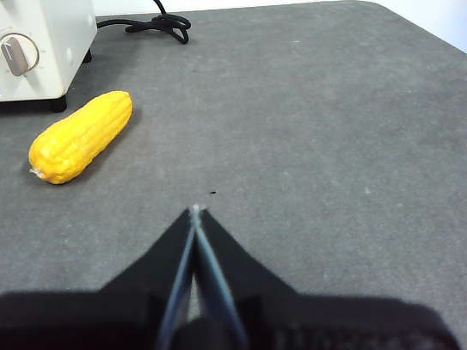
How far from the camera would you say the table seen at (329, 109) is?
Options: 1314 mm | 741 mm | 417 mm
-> 417 mm
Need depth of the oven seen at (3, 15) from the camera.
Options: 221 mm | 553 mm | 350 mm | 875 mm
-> 350 mm
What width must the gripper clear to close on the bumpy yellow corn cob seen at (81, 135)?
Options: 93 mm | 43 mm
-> 43 mm
